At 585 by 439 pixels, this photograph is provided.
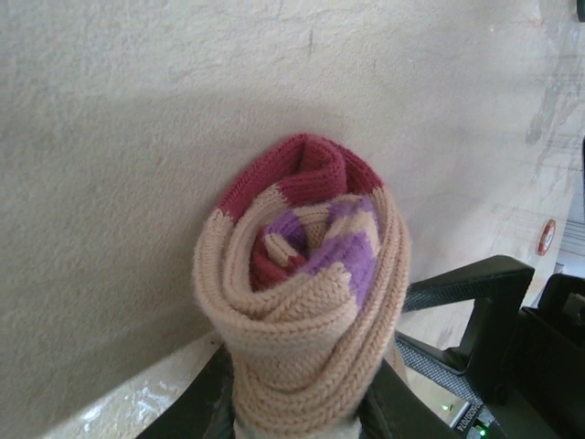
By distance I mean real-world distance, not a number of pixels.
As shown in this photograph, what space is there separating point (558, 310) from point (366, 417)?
12.8 centimetres

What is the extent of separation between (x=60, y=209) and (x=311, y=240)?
0.053 m

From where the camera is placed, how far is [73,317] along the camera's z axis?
7.5cm

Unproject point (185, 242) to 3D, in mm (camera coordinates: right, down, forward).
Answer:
(-26, 6, 89)

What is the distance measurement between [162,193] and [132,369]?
4.5 centimetres

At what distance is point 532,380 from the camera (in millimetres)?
146

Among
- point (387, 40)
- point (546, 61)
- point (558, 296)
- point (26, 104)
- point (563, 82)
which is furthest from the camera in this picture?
point (563, 82)

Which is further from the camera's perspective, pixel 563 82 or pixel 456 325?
pixel 563 82

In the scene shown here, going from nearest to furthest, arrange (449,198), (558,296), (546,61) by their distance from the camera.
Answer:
(558,296)
(449,198)
(546,61)

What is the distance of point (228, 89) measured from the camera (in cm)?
8.5

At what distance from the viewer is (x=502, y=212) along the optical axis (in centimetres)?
25.6

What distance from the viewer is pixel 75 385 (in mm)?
79

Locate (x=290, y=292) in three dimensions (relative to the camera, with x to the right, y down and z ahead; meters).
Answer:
(0.000, 0.014, 0.068)

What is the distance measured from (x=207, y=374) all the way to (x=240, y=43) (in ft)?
0.242

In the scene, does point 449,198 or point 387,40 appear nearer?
point 387,40

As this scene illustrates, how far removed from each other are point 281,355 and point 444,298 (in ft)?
0.336

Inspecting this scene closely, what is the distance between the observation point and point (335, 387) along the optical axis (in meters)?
0.063

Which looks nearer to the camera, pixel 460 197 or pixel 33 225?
pixel 33 225

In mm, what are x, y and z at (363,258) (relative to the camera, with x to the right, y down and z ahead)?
(15, 8, 71)

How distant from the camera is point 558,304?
5.78 inches

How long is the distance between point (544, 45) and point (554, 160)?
13.8cm

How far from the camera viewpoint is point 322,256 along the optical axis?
0.071 metres

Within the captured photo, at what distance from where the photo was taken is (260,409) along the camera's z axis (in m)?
0.067
